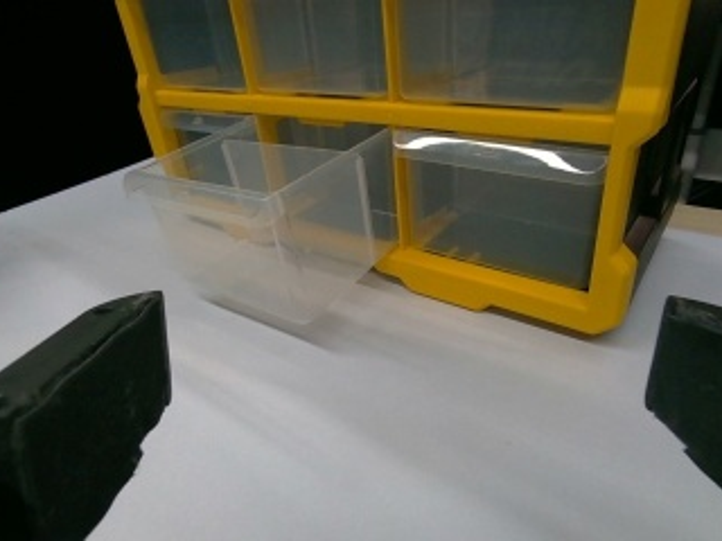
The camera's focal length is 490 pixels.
Locate the open drawer and estimate the distance from the camera (inches). Format: JSON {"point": [274, 226], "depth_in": 9.1}
What's the z-distance of pixel (x=177, y=41) from the camera, in inches? Format: JSON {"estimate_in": 15.0}
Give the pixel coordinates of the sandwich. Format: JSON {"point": null}
